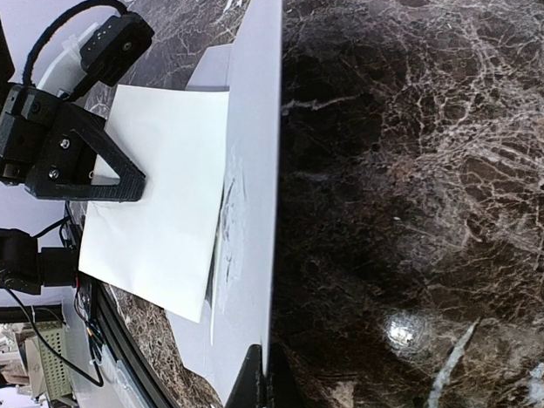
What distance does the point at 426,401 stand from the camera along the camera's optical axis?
8.4 cm

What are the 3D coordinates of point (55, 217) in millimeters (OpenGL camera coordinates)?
(-476, -30, -537)

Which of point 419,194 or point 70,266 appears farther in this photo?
point 70,266

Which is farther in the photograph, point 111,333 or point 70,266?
point 70,266

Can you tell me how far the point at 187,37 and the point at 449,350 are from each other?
263mm

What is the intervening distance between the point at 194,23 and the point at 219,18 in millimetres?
37

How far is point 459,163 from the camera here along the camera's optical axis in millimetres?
86

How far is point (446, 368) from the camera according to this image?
0.269ft

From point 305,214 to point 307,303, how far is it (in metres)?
0.039

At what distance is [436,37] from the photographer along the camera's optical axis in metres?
0.090

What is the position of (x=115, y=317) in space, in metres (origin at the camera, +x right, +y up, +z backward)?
(-0.176, -0.129, -0.289)

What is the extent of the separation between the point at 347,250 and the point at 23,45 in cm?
62.9

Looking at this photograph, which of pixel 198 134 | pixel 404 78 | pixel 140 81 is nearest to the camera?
pixel 404 78

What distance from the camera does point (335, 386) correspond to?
0.365 feet

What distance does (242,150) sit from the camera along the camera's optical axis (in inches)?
5.04

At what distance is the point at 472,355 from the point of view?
7.7 cm

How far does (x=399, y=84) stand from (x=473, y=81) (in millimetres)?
29

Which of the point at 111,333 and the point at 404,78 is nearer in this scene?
the point at 404,78

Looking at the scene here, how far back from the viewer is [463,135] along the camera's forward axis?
0.085 meters

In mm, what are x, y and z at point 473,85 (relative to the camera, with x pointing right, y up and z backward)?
(70, 41, -82)

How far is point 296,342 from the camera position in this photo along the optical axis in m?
0.127

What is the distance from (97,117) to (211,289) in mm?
142

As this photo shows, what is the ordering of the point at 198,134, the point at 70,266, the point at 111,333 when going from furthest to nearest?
the point at 70,266, the point at 111,333, the point at 198,134
